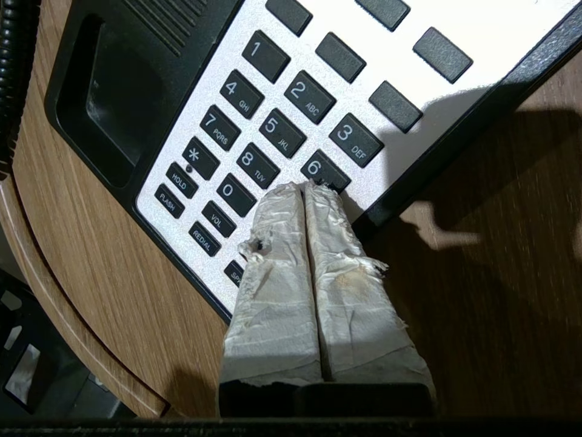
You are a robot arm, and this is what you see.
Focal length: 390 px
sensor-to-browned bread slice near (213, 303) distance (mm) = Not visible.
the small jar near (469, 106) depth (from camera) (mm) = Small jar not visible.
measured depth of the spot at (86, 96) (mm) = 180
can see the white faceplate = True.
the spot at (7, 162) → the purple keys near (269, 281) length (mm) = No purple keys in this image.
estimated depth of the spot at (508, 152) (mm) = 146
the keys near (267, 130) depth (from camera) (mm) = 131
